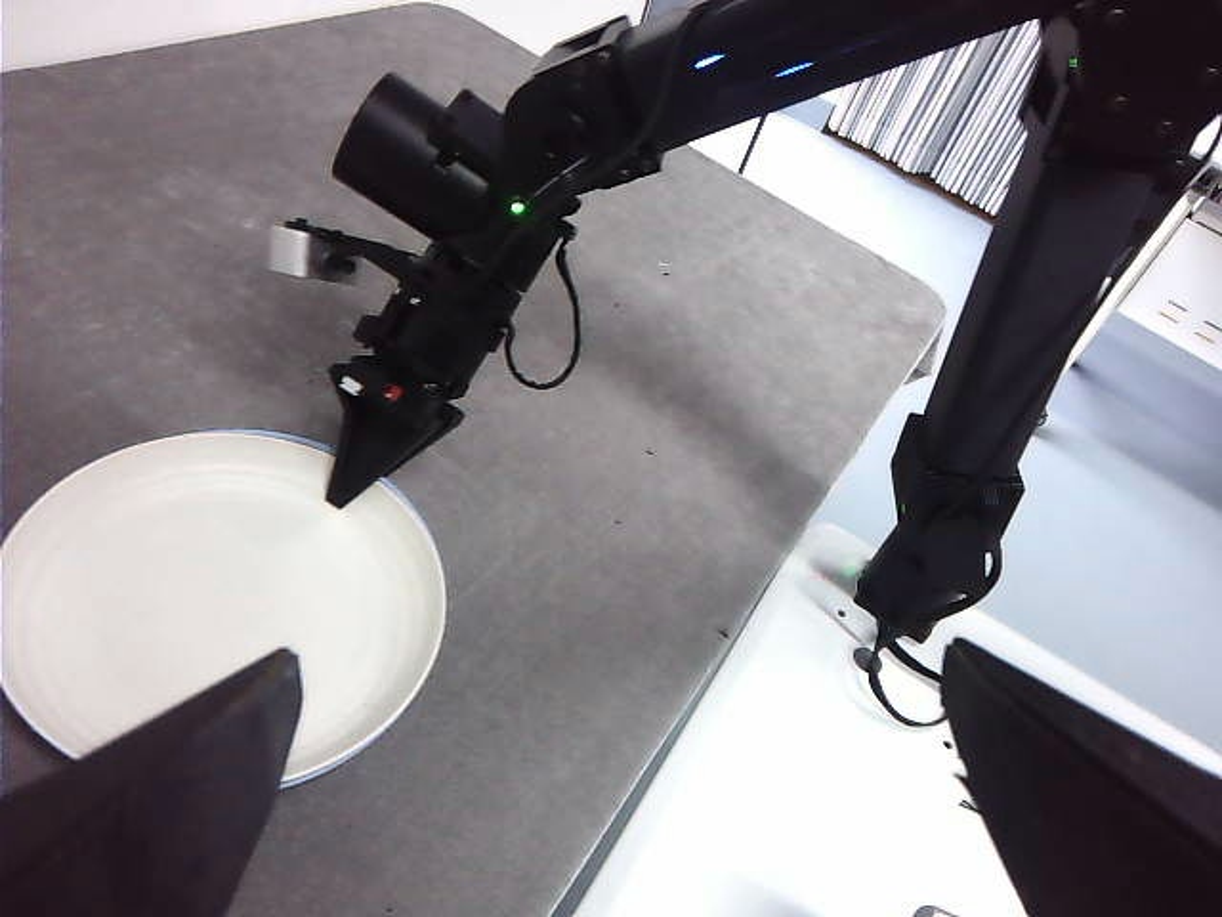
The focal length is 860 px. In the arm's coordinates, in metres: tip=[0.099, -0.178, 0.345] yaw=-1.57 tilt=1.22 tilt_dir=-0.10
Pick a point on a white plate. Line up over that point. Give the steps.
White plate: pixel (188, 554)
Where the gripper would land: below the picture
Error right in the picture ≈ -0.166 m
Error up in the picture ≈ 0.243 m
Picture right, in the arm's axes = (cos(yaw), sin(yaw)) = (cos(-1.57), sin(-1.57)) = (0.001, -1.000)
Picture up, in the arm's axes = (-sin(yaw), cos(yaw)) = (1.000, 0.001)
Move = error right · picture right + error up · picture up = -0.166 · (0.001, -1.000) + 0.243 · (1.000, 0.001) = (0.243, 0.166) m
Target = tip + move = (0.099, -0.178) + (0.243, 0.166) = (0.342, -0.012) m
Length of the move = √(0.243² + 0.166²) = 0.294 m
Already lined up (within 0.02 m)? 0.294 ≥ 0.02, so no
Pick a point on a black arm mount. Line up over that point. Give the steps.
Black arm mount: pixel (1127, 86)
Where the gripper would land: below the picture
Error right in the picture ≈ 0.212 m
Error up in the picture ≈ 0.305 m
Picture right, in the arm's axes = (cos(yaw), sin(yaw)) = (cos(-1.57), sin(-1.57)) = (0.001, -1.000)
Picture up, in the arm's axes = (-sin(yaw), cos(yaw)) = (1.000, 0.001)
Move = error right · picture right + error up · picture up = 0.212 · (0.001, -1.000) + 0.305 · (1.000, 0.001) = (0.305, -0.212) m
Target = tip + move = (0.099, -0.178) + (0.305, -0.212) = (0.404, -0.390) m
Length of the move = √(0.305² + (-0.212)²) = 0.371 m
Already lined up (within 0.02 m)? 0.371 ≥ 0.02, so no
